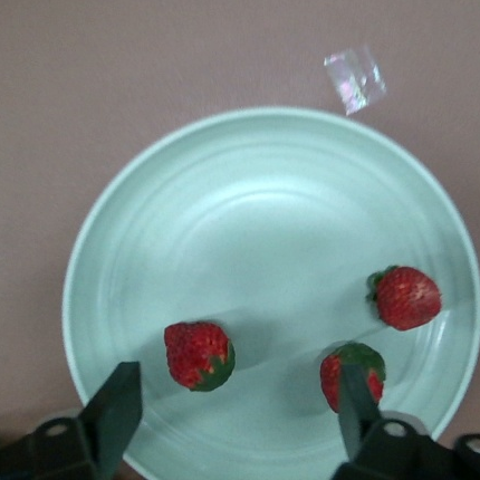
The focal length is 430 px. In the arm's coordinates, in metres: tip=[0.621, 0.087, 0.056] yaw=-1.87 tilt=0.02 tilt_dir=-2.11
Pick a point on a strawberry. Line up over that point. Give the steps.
Strawberry: pixel (200, 351)
Spot straight below the gripper: (245, 324)
Offset right in the image ≈ -0.021 m
Offset up in the image ≈ -0.004 m
Image right, in the arm's axes = (cos(yaw), sin(yaw)) = (cos(-1.87), sin(-1.87)) = (-0.295, -0.956)
Image up, in the arm's axes = (-sin(yaw), cos(yaw)) = (0.956, -0.295)
Move = offset right * image right + offset up * image up = -0.021 * (-0.295, -0.956) + (-0.004) * (0.956, -0.295) = (0.002, 0.021) m
Goal = tip + move = (0.621, 0.087) + (0.002, 0.021) = (0.623, 0.108) m
Distance to move = sqrt(0.002^2 + 0.021^2) = 0.021 m
Already lined up (within 0.02 m)? 0.021 >= 0.02, so no
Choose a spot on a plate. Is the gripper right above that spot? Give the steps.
Plate: pixel (252, 222)
Spot straight below the gripper: (245, 324)
Offset right in the image ≈ 0.005 m
Offset up in the image ≈ 0.054 m
Image right, in the arm's axes = (cos(yaw), sin(yaw)) = (cos(-1.87), sin(-1.87)) = (-0.295, -0.956)
Image up, in the arm's axes = (-sin(yaw), cos(yaw)) = (0.956, -0.295)
Move = offset right * image right + offset up * image up = 0.005 * (-0.295, -0.956) + 0.054 * (0.956, -0.295) = (0.050, -0.021) m
Goal = tip + move = (0.621, 0.087) + (0.050, -0.021) = (0.671, 0.066) m
Distance to move = sqrt(0.050^2 + (-0.021)^2) = 0.054 m
Lined up (within 0.02 m)? 0.054 >= 0.02, so no
